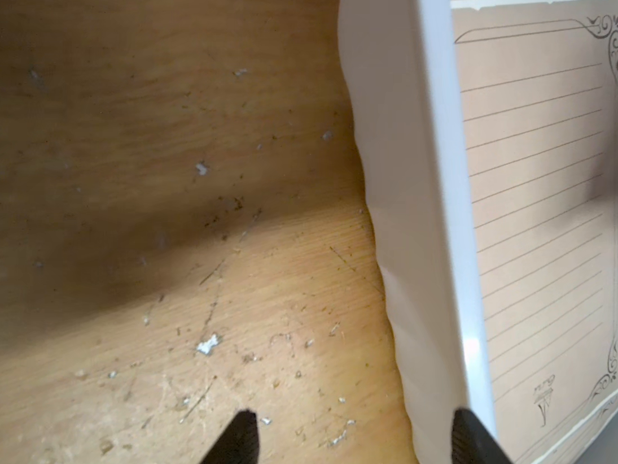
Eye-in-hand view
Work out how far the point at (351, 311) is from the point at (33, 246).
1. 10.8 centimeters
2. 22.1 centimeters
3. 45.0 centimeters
1
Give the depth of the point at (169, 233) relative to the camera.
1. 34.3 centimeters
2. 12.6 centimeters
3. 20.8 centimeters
2
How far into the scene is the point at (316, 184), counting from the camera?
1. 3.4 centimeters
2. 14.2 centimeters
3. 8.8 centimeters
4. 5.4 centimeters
2
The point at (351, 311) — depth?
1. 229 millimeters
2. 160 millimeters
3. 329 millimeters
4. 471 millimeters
2
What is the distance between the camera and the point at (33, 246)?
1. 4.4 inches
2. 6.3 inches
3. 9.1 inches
1
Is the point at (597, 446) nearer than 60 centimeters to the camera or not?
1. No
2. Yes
2
